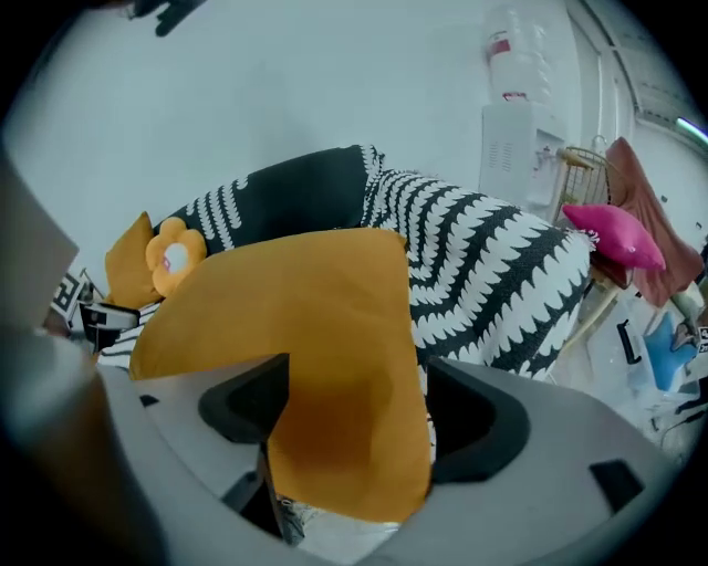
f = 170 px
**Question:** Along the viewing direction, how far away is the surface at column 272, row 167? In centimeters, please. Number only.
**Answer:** 48.9

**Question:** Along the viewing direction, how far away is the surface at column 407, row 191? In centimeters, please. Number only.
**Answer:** 35.2

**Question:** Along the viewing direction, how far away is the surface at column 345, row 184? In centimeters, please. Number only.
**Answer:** 52.7

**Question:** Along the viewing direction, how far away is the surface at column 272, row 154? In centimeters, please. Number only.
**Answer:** 48.4

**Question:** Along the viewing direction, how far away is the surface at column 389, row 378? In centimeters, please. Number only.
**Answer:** 16.2

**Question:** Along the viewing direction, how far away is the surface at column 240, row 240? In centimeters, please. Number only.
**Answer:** 55.0

